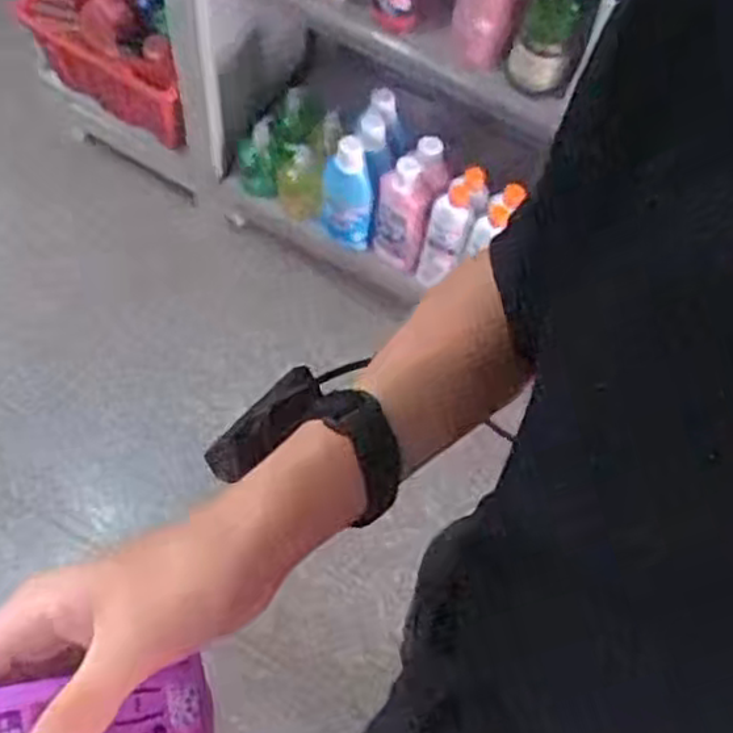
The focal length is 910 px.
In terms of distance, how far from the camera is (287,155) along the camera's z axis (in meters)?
1.703

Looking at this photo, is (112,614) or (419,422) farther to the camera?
(419,422)

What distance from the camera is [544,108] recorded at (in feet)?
5.017

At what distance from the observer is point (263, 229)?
1.913 meters

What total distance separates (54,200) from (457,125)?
854mm

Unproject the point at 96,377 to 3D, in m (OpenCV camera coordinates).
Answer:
(-0.517, 0.022, 1.736)

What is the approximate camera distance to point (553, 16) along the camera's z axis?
126.6cm

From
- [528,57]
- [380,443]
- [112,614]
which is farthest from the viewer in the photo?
[528,57]

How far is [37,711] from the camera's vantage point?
331 mm

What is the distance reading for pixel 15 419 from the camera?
167.0 cm

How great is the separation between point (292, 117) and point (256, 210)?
0.773ft

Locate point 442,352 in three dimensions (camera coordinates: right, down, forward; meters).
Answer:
(0.037, -0.007, 0.450)

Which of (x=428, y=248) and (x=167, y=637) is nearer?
(x=167, y=637)

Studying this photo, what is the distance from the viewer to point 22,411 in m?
1.678

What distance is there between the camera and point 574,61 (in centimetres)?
133.6

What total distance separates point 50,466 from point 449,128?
37.35 inches

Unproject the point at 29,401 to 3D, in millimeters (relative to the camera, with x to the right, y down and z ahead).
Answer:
(-629, 66, 1688)

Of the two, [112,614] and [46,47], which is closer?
[112,614]

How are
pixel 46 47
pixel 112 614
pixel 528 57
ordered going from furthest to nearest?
pixel 46 47, pixel 528 57, pixel 112 614

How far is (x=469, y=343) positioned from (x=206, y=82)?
1457 millimetres

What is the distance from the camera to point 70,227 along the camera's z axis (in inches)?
75.69

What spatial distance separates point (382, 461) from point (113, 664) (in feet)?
0.536

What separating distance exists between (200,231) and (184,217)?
0.044 m
